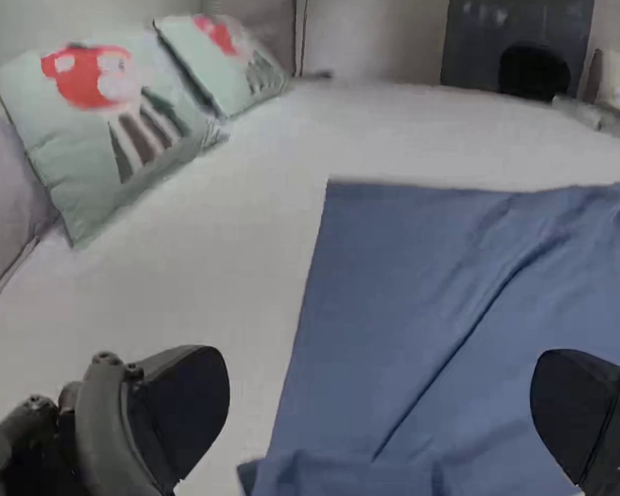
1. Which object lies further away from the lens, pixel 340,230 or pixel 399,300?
pixel 340,230
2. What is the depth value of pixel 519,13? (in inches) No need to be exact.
64 in
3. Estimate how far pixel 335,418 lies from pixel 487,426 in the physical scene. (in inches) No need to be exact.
5 in
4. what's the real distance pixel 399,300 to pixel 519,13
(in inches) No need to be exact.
117 in
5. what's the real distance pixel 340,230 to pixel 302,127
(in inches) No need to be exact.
16 in
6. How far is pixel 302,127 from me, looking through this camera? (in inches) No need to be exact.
27 in
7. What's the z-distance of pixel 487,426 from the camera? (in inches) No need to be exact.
7 in
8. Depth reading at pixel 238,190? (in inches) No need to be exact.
19 in
